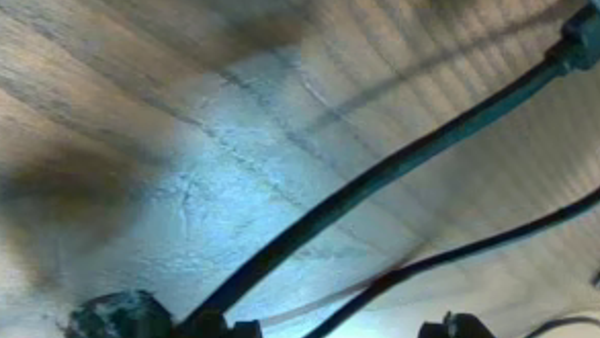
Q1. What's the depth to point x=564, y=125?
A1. It's 19.8 centimetres away.

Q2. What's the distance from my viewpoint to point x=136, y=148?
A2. Approximately 11.9 centimetres.

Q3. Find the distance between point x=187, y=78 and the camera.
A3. I'd say 11.0 centimetres.

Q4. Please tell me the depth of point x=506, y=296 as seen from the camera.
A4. It's about 35.3 centimetres away.

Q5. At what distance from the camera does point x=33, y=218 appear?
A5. Approximately 12.4 centimetres.

